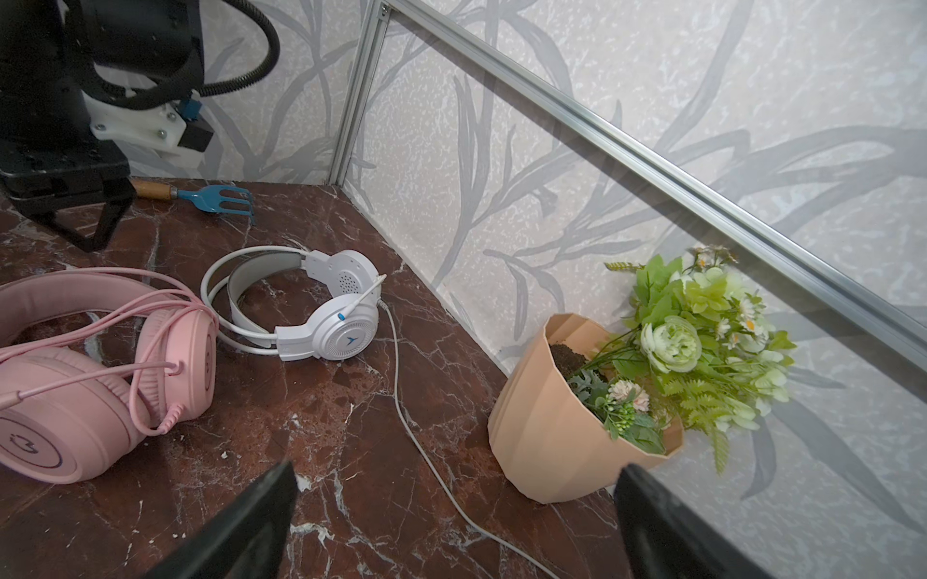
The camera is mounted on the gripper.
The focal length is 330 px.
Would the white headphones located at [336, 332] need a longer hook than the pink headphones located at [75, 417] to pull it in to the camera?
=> Yes.
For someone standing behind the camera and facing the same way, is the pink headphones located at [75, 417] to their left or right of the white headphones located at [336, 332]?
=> Left.
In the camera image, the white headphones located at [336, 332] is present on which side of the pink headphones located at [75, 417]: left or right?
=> Right.
